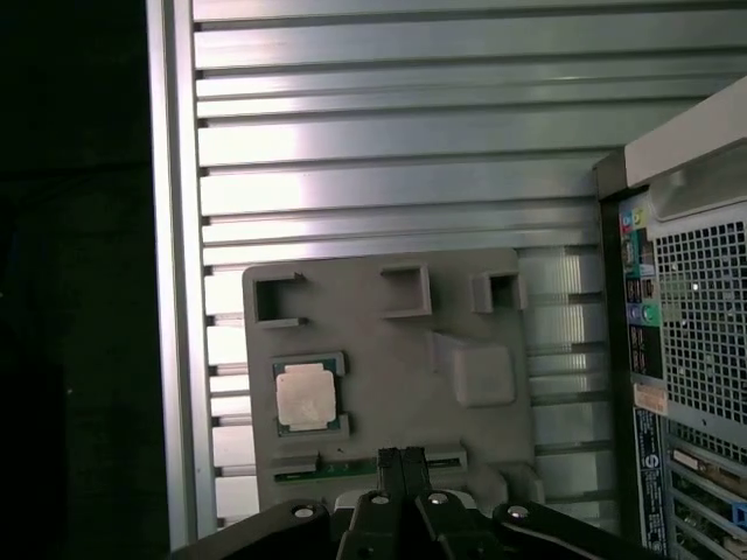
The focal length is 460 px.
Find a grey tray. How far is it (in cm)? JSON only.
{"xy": [385, 338], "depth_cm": 36.2}
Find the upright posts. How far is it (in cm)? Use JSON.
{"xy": [480, 293], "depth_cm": 33.8}
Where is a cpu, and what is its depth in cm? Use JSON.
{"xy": [306, 396], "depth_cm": 34.4}
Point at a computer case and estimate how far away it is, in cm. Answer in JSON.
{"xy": [689, 303], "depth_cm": 28.8}
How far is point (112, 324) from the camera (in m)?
1.188
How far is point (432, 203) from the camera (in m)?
0.372
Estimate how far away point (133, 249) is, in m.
1.192
